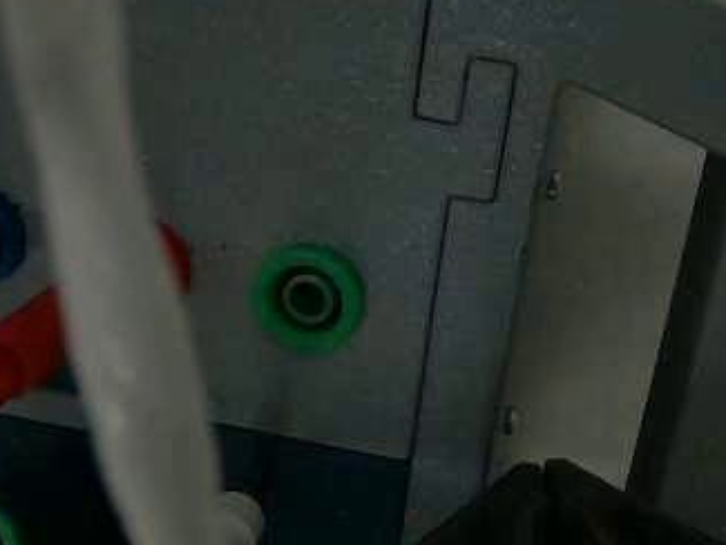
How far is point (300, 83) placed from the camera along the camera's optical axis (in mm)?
109

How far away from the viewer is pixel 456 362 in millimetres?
115

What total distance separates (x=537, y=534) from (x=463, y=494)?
1.2 cm

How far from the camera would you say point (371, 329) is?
11.7cm

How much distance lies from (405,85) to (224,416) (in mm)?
50

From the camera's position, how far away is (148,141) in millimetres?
117

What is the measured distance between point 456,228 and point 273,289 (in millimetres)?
23

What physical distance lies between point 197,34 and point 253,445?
5.2cm

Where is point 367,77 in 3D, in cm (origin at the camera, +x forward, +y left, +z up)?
(10.7, -0.1, 2.1)

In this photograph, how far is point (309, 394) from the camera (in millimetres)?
122

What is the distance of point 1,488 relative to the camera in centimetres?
13.2

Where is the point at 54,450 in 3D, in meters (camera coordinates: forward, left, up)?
(0.135, 0.041, -0.025)

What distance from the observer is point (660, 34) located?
97 mm

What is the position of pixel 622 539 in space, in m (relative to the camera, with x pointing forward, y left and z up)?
(0.101, -0.029, -0.030)

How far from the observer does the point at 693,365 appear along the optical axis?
10.6 cm

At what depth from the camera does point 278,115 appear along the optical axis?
4.37 inches

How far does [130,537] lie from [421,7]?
8.2cm
